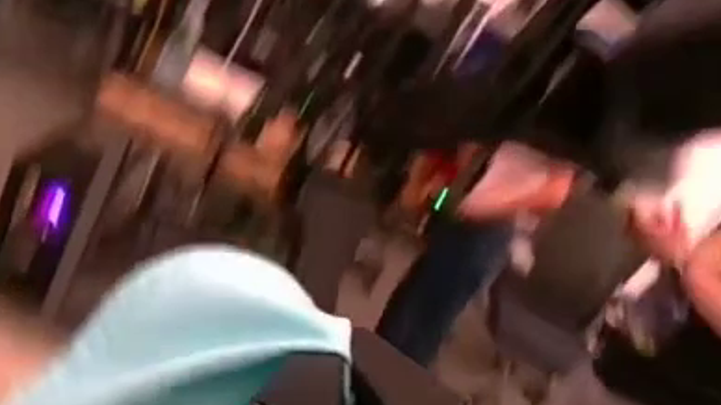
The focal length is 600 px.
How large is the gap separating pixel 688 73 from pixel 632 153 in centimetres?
4.6

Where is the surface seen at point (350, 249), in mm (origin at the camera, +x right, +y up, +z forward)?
(-9, -37, 473)

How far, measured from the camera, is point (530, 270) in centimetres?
277.3

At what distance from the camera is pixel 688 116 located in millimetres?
254

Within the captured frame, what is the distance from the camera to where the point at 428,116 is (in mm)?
405

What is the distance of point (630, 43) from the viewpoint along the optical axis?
261 millimetres

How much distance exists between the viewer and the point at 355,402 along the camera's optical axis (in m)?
0.086

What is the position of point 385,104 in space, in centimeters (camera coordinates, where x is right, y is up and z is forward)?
(1.7, 7.1, 45.8)

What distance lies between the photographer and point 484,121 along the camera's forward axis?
0.352 metres

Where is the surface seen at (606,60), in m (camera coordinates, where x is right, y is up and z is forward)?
(0.100, 0.058, 0.268)

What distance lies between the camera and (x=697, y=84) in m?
0.245

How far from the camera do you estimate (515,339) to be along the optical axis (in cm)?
274.9

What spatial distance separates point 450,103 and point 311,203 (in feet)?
0.476

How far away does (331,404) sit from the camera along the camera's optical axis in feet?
0.238

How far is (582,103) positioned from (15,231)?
1.888m
